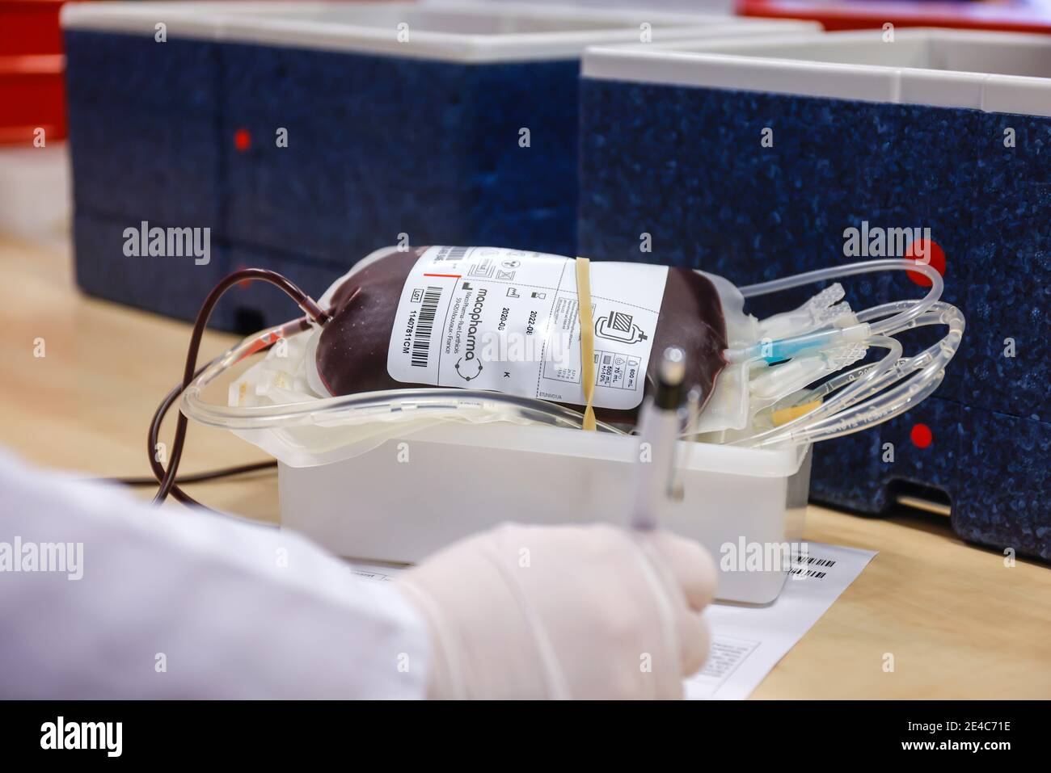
Question: Can I get the width of the pen at (658,441) (millimeters)? Format: JSON
Answer: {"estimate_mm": 11}

Question: What's the actual width across the white plastic connector at (803,371) (millimeters)? Format: JSON
Answer: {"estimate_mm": 13}

Question: Please determine how far apart the white latex glove at (564,612) and the dark red blood in bag at (384,291) are. Give it in millimeters. Format: JSON
Answer: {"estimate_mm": 219}

Question: Estimate the actual length of the dark red blood in bag at (384,291). Give it in millimeters. Format: JSON
Answer: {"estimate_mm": 168}

Question: Do you think the dark red blood in bag at (384,291) or the white latex glove at (564,612) is closer to the camera? Format: JSON
Answer: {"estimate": "white latex glove"}

